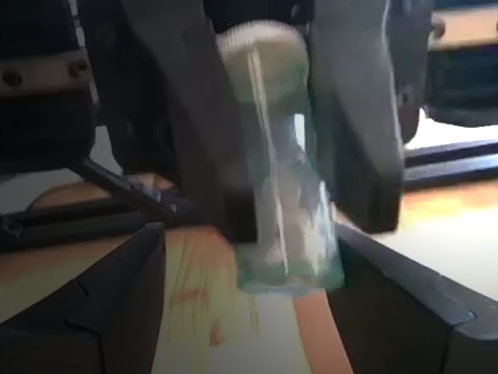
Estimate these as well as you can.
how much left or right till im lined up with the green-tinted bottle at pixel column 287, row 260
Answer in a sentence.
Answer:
Lining my fingers up with the green-tinted bottle at pixel column 287, row 260 takes a sideways move of 5 millimeters right.
